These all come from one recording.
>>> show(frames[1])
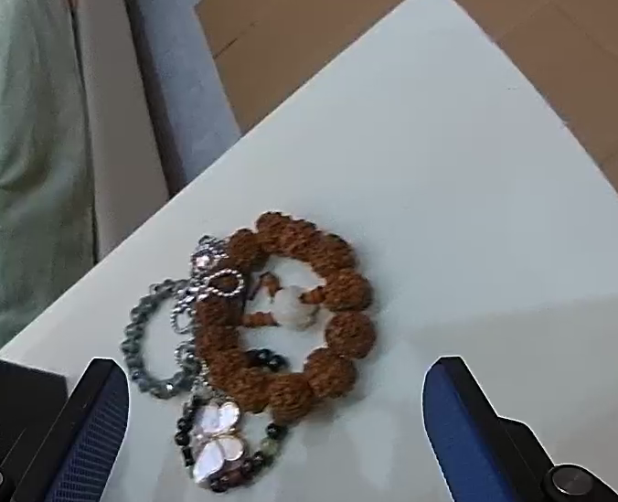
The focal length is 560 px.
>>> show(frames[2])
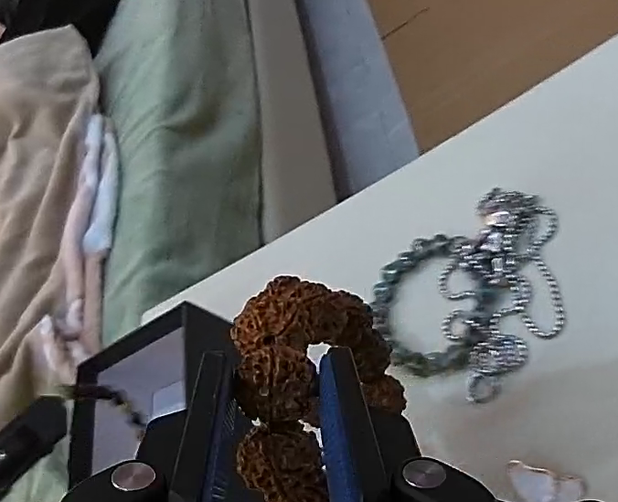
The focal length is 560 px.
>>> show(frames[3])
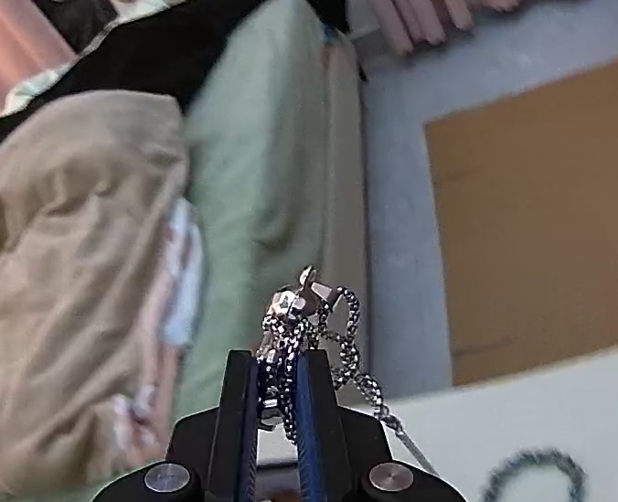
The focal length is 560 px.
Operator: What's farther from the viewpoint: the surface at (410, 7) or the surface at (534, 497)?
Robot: the surface at (410, 7)
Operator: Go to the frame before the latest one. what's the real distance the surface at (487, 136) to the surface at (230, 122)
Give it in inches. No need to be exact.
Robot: approx. 19 inches
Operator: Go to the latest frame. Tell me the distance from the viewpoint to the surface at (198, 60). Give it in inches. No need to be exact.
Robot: approx. 41 inches
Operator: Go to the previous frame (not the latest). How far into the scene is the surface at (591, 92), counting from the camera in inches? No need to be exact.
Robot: approx. 9 inches
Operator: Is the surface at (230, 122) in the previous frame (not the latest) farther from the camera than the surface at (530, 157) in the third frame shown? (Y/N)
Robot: N
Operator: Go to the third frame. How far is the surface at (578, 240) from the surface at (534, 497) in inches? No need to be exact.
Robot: approx. 29 inches
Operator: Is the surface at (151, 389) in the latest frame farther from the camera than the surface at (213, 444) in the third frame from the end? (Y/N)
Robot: Y
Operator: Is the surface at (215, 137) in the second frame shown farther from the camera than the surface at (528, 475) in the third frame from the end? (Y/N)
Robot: Y
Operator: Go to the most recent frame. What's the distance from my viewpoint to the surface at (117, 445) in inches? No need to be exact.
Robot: approx. 18 inches
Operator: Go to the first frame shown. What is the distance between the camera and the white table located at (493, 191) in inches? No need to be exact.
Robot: approx. 8 inches
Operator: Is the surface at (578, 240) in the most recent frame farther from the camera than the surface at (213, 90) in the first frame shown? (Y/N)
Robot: N
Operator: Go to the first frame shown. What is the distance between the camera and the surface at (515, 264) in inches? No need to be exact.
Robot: approx. 8 inches
